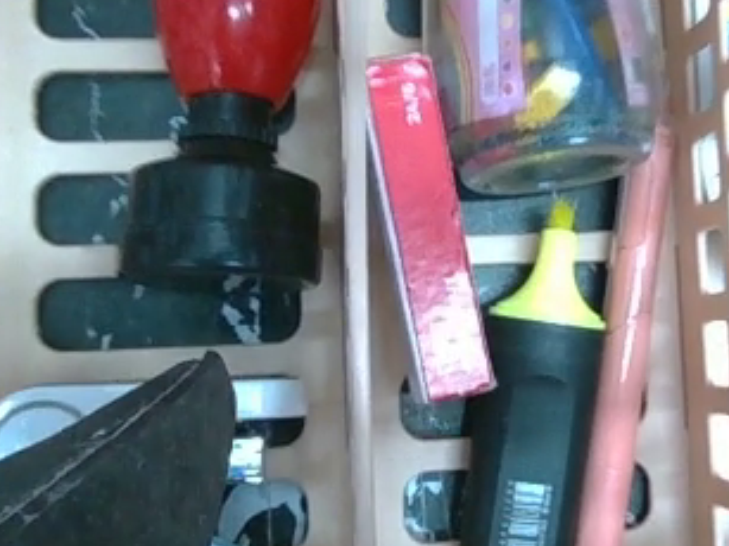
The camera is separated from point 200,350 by twenty-three centimetres.
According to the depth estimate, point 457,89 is twenty centimetres from the camera.
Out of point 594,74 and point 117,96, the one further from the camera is point 117,96.
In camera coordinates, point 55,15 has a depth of twenty-four centimetres.
